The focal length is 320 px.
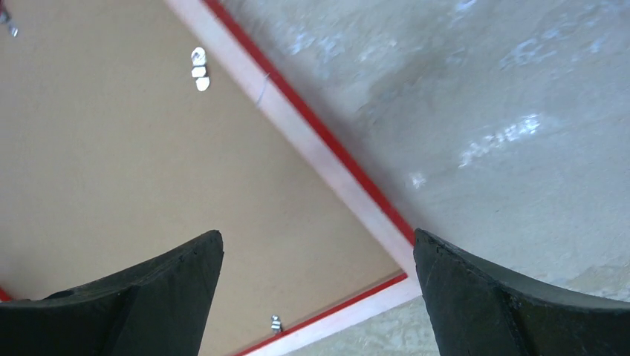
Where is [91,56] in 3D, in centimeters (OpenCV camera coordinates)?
(-15.9, -8.7, 22.1)

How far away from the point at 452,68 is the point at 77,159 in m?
0.290

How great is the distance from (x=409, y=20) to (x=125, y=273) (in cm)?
16.5

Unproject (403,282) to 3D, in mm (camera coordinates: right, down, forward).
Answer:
(56, 68, 220)

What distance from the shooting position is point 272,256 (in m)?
0.254

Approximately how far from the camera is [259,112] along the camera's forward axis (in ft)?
0.676

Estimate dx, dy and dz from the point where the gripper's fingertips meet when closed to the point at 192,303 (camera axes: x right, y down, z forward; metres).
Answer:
(-0.043, 0.016, -0.037)

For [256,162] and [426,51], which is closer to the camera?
[426,51]

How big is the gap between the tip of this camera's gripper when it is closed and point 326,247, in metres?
0.090

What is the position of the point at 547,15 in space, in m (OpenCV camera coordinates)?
(0.106, -0.078, 0.149)

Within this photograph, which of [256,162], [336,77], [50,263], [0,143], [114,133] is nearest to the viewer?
[336,77]

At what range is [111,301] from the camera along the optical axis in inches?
2.71

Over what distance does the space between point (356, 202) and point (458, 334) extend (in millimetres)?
119

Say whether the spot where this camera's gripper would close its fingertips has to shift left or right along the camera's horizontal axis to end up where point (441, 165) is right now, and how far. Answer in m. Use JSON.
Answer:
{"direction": "right", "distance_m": 0.073}

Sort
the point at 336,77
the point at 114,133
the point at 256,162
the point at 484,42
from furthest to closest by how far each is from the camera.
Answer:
the point at 114,133
the point at 256,162
the point at 336,77
the point at 484,42

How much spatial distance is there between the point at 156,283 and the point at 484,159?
6.78 inches

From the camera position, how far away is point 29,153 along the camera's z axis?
0.275 meters

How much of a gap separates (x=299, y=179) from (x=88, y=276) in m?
0.269

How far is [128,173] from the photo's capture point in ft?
0.840

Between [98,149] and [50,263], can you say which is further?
[50,263]

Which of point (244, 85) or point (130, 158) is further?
point (130, 158)

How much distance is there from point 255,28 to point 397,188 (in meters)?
0.128

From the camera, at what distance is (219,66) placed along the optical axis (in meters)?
0.200

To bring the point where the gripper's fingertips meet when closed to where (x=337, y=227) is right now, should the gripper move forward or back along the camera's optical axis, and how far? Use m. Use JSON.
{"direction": "forward", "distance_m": 0.078}

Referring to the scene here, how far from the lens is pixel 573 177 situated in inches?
6.86

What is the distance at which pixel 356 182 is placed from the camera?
205 mm

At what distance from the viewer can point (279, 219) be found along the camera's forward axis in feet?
0.777
